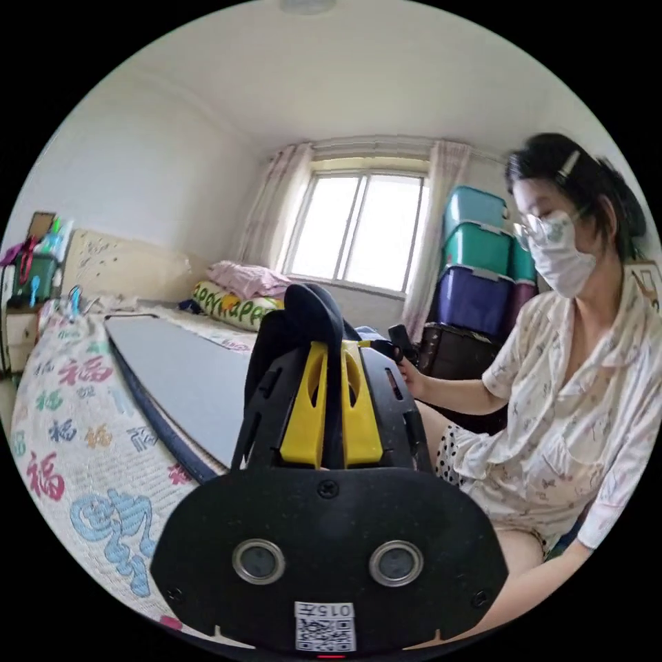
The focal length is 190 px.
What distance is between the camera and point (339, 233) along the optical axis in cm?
193.8

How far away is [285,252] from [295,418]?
2.250m

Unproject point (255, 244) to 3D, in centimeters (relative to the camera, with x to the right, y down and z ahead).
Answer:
(-85.9, -104.0, 192.6)

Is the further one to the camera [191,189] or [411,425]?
[191,189]

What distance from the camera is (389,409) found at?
0.076 meters

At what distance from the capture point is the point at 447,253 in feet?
3.768

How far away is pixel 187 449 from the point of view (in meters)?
0.240

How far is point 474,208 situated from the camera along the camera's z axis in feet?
2.692

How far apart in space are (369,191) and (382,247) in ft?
2.391

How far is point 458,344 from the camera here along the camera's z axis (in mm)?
881

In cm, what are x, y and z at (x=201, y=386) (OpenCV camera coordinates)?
(-35.2, 13.2, 44.4)

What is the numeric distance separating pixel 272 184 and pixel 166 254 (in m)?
1.425

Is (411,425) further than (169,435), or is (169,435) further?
(169,435)

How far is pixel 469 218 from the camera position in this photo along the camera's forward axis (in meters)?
0.838

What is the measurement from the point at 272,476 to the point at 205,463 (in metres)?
0.304

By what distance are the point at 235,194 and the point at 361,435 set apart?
2.864 metres

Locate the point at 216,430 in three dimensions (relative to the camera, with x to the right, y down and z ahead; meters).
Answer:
(-0.225, 0.181, 0.313)

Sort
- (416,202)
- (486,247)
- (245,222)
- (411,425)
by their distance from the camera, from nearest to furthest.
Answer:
(411,425) → (486,247) → (416,202) → (245,222)

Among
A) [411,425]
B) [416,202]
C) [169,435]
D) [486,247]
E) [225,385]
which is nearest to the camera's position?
[411,425]

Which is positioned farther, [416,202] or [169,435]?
[416,202]

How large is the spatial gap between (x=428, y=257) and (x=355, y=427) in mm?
1526

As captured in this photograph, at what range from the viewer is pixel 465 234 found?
0.863 m

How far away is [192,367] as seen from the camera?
524 millimetres
